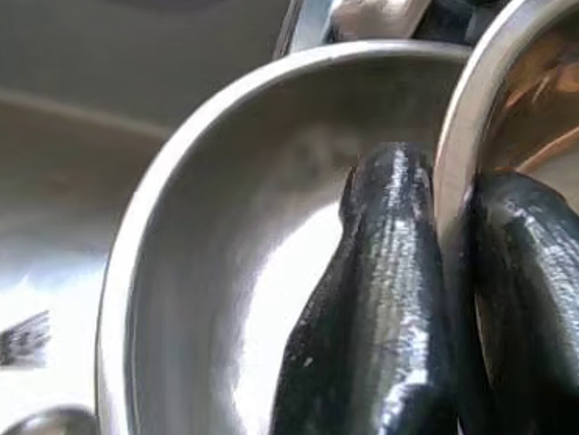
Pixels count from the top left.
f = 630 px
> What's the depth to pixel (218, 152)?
About 135mm.
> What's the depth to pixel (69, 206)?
About 477mm.
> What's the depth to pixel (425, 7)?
About 266mm.
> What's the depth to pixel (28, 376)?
About 403mm.
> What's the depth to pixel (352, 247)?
About 70mm.
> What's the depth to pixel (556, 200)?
About 77mm.
